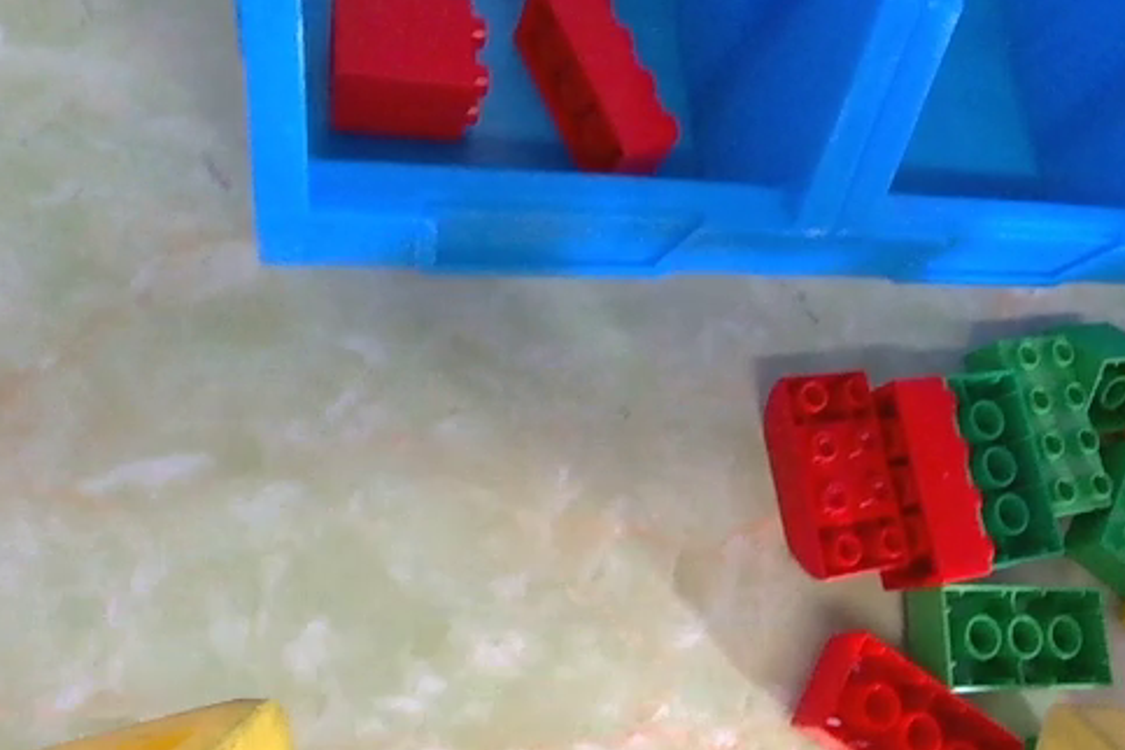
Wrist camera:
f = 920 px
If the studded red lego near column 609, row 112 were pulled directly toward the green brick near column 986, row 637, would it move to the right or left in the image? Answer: right
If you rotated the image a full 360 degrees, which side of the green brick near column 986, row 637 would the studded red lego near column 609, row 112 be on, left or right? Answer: left
